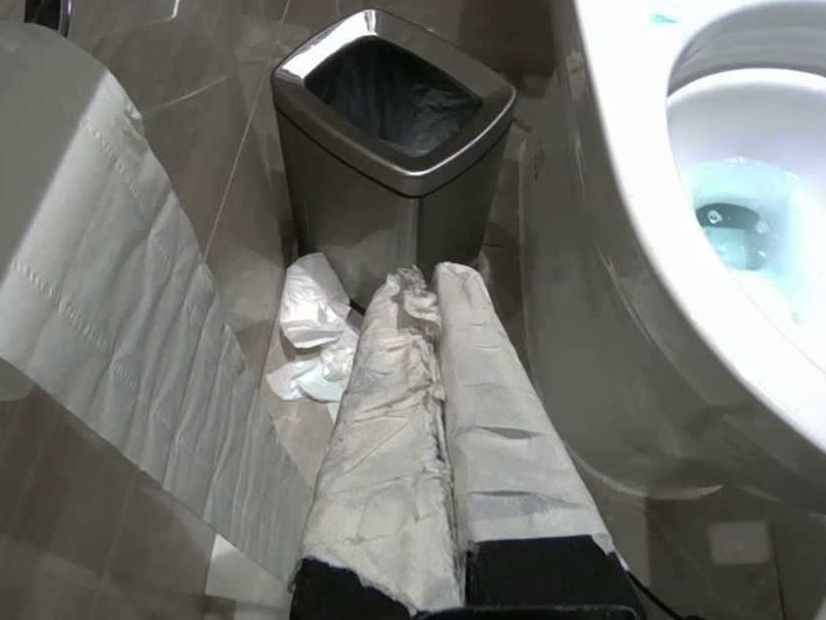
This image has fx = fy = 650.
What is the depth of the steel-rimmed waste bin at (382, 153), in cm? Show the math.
True span ≈ 25.1 cm
Edges: (286, 171), (506, 132)
Apparent span = √((506 - 286)² + (171 - 132)²) = 223 px
Depth = focal length · true span / apparent span = 650 · 25.1 / 223 = 73.2 cm
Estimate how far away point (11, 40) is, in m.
0.20
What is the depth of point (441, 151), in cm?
62.7
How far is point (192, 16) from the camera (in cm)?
50.7
